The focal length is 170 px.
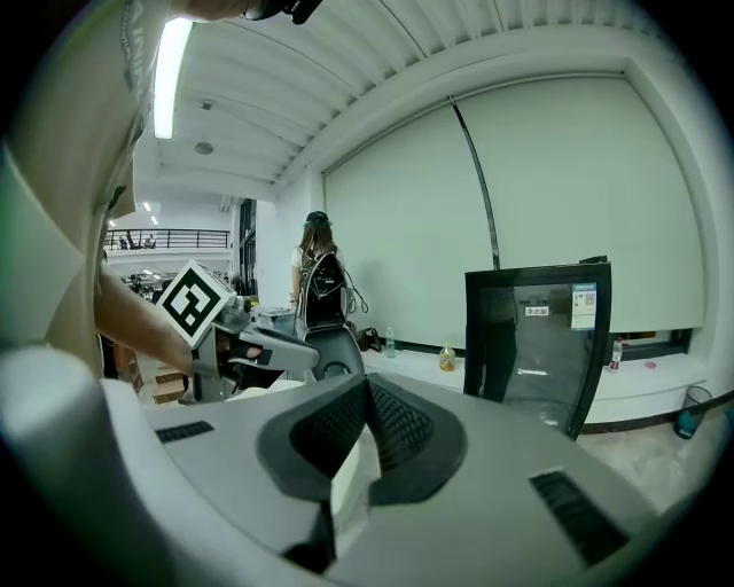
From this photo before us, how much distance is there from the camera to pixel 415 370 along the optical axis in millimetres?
1175

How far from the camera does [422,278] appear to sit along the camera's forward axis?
1323 mm

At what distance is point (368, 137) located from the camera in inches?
59.70

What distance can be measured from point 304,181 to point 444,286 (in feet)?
7.07

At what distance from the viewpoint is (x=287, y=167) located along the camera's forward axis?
2.18 m

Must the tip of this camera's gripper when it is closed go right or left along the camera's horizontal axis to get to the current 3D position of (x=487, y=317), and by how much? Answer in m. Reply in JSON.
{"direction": "right", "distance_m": 0.320}

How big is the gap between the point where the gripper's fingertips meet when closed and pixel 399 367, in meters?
1.32

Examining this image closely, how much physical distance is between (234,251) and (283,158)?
5251 millimetres

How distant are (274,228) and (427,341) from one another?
2.86 metres

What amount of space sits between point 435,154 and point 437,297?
117.2 centimetres

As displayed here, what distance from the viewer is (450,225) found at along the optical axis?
1154mm

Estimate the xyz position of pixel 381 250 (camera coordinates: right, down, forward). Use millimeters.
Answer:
(128, -349, 1564)

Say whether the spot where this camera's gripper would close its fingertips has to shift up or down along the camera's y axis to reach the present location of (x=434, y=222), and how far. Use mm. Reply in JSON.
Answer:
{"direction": "up", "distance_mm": 555}

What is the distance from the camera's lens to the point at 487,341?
393mm

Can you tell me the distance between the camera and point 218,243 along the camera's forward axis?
17.501 feet

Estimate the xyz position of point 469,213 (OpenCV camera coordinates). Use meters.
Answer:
(0.718, -0.524, 1.056)

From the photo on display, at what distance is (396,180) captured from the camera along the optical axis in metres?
1.41

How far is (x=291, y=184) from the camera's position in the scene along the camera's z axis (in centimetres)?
225.9

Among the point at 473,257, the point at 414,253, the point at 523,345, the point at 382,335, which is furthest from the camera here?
the point at 382,335

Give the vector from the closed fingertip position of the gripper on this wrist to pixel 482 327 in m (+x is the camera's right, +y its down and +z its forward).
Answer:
(0.311, 0.050, 0.297)

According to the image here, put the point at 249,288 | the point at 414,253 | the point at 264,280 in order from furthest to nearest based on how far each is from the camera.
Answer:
the point at 249,288 → the point at 264,280 → the point at 414,253

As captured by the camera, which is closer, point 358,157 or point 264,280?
point 358,157

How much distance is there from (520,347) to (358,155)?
218.7cm

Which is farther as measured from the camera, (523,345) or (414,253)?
(414,253)

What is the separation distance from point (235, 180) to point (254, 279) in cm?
301.3

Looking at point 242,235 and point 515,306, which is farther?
point 242,235

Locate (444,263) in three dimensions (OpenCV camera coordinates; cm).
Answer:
(56.8, -18.7, 120.6)
